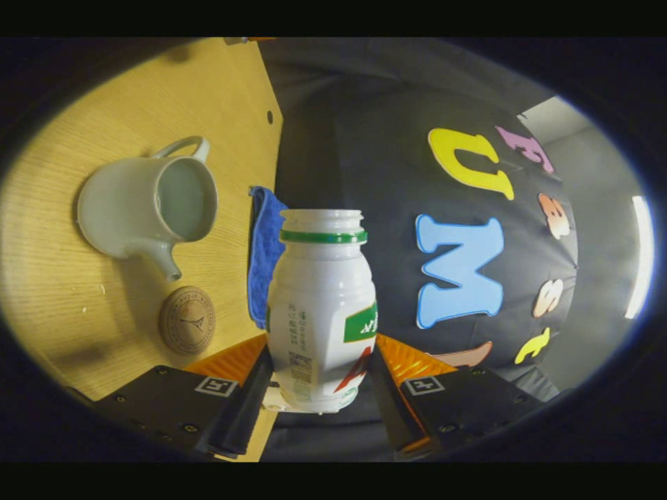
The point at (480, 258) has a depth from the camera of 20.9 inches.
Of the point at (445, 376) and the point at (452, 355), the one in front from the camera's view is the point at (445, 376).
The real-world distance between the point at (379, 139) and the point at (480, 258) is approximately 17.7 inches.
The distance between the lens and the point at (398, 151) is 21.8 inches.
